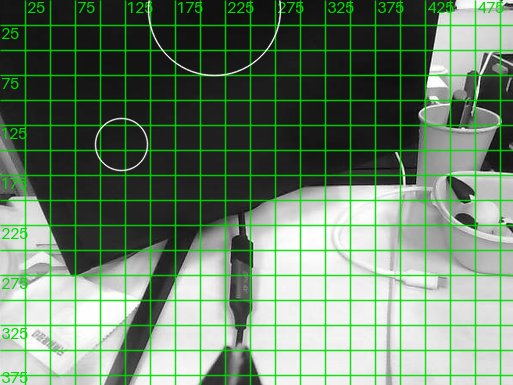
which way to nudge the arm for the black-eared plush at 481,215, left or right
Right.
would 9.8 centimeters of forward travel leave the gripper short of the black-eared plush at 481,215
Yep.
